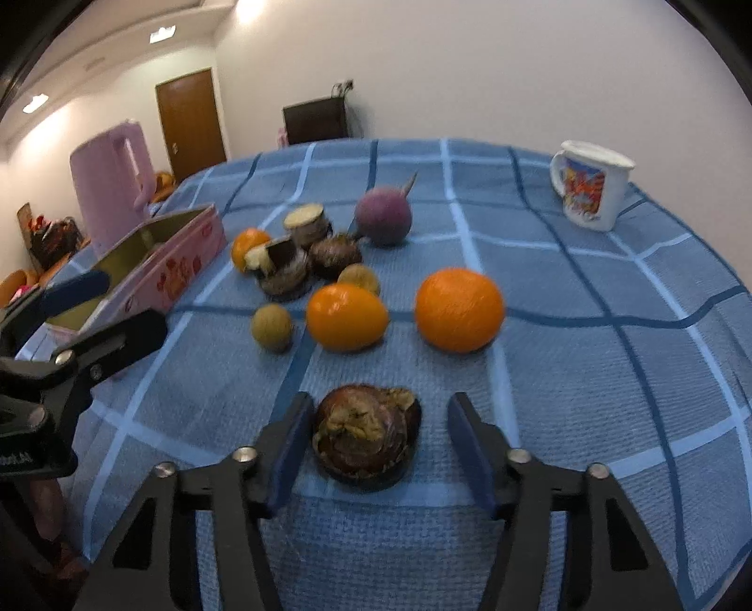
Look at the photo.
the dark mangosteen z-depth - 9 cm.
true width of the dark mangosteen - 4 cm.
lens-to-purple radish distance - 21 cm.
